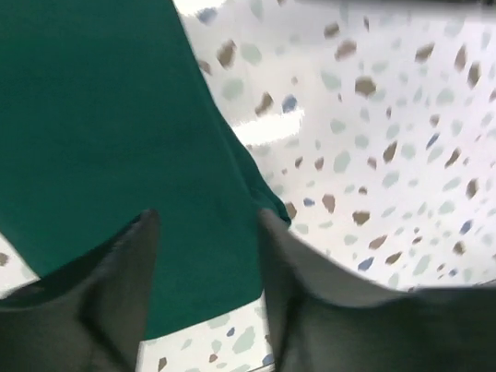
How far the fingers are from the green cloth seen at <75, 120>? -> 16.1 cm
